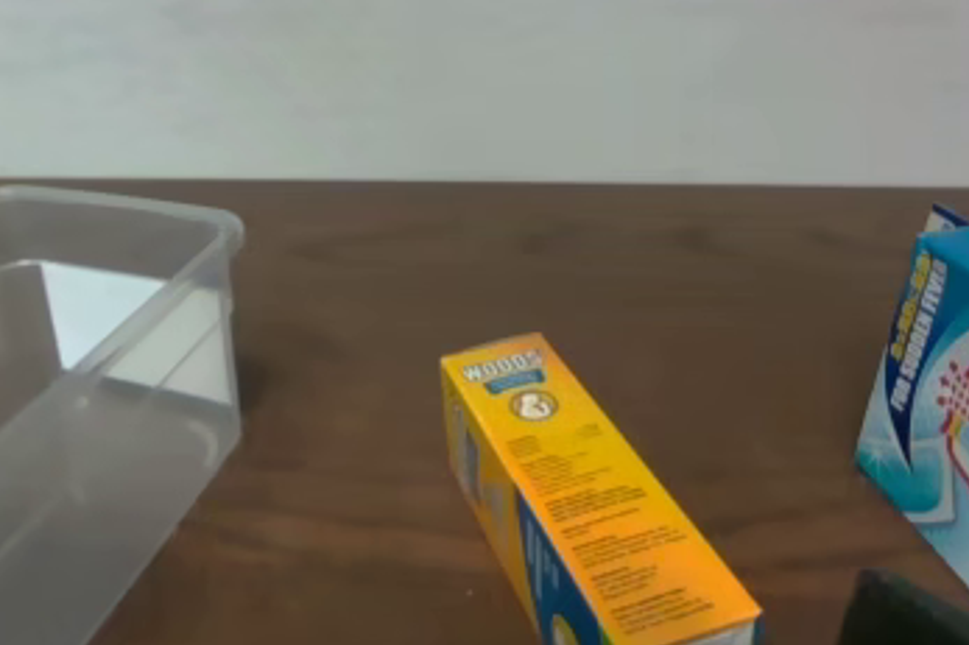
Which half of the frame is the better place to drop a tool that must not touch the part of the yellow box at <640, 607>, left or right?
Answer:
left
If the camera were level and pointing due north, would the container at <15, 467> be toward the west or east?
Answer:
west
